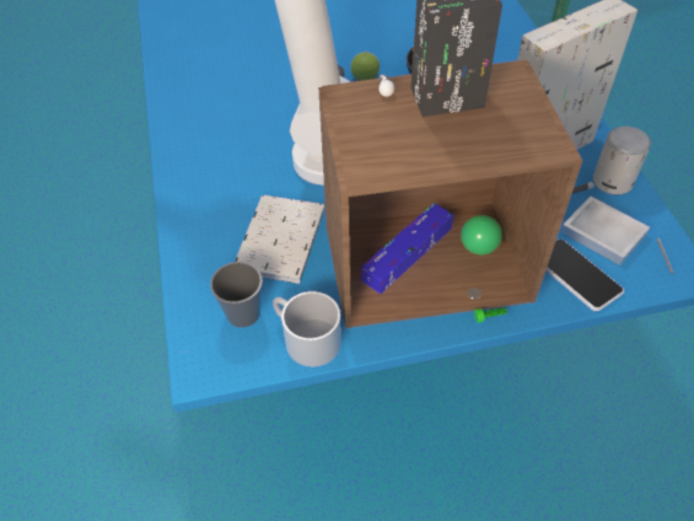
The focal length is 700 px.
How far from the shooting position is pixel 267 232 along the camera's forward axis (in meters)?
1.299

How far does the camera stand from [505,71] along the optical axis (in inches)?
42.48

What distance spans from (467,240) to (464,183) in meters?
0.119

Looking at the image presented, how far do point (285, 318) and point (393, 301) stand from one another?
19.6 centimetres

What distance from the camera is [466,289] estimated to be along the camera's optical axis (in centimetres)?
121.7

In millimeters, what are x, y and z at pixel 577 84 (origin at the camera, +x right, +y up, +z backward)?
(410, 314, -1279)

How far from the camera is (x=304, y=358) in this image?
44.09 inches

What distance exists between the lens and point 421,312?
3.897 feet

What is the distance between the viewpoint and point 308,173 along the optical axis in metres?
1.378

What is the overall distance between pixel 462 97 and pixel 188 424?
3.649ft

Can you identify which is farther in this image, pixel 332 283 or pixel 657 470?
pixel 657 470

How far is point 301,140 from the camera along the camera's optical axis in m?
1.326

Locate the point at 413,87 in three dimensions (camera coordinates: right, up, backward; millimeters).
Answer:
(97, 254, -1044)

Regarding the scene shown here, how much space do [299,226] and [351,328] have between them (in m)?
0.238

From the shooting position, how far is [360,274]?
1240 mm

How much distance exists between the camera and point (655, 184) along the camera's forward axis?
2.209 meters

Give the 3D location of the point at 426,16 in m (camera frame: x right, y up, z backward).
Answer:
(0.102, 0.313, -0.910)

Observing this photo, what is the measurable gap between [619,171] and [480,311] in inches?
15.56

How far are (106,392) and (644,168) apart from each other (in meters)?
1.736

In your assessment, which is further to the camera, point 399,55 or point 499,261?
point 399,55
